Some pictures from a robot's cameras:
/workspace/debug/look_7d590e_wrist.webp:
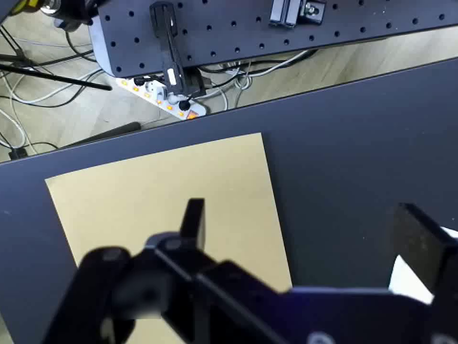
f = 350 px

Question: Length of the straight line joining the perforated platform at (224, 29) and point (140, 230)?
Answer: about 295 millimetres

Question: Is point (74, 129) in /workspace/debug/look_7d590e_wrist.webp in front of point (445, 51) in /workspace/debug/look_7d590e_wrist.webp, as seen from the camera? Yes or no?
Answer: no

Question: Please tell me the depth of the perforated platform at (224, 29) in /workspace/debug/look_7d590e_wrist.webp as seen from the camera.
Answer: about 423 millimetres

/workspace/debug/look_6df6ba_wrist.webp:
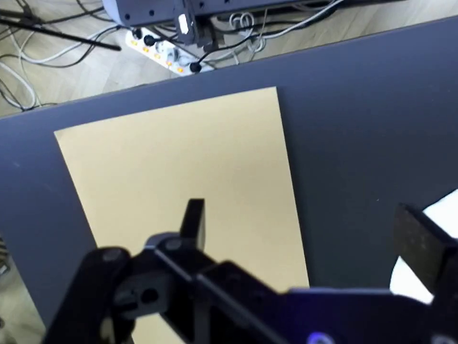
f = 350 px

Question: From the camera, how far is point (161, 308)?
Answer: about 116 millimetres

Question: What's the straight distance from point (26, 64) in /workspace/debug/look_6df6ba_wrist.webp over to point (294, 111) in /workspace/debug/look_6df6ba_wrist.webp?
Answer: about 1202 millimetres

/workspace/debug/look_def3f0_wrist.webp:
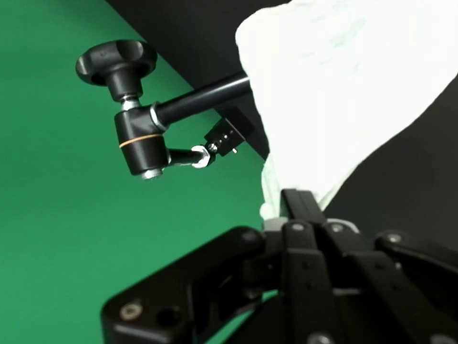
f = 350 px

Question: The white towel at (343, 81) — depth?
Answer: about 182 millimetres

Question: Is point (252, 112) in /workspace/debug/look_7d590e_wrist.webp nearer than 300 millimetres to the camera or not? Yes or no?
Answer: no

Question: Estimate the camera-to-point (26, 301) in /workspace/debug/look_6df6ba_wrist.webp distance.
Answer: about 1699 millimetres

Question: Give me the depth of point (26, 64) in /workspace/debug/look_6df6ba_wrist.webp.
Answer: about 1276 millimetres

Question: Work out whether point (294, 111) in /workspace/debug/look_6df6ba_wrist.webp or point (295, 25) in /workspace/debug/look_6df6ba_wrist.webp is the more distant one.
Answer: point (295, 25) in /workspace/debug/look_6df6ba_wrist.webp

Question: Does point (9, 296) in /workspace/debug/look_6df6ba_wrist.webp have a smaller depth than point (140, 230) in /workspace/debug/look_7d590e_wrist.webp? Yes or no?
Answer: no

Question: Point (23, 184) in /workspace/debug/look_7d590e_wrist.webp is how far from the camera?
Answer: about 502 millimetres

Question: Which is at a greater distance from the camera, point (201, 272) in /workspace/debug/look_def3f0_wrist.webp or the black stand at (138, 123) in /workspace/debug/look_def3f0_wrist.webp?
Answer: the black stand at (138, 123) in /workspace/debug/look_def3f0_wrist.webp

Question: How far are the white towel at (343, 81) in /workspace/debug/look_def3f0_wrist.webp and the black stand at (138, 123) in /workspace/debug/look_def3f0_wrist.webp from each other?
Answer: about 193 millimetres

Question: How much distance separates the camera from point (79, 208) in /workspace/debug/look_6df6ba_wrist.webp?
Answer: about 530 millimetres

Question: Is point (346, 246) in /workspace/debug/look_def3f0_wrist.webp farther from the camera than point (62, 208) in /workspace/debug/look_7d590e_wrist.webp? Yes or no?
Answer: no

